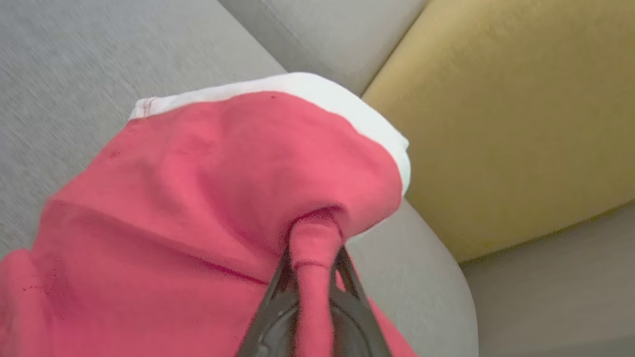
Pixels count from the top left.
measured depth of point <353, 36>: 23.8 inches
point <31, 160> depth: 6.4 inches
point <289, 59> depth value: 19.8 inches
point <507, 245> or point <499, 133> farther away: point <507, 245>
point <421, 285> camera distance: 13.5 inches
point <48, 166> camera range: 6.5 inches
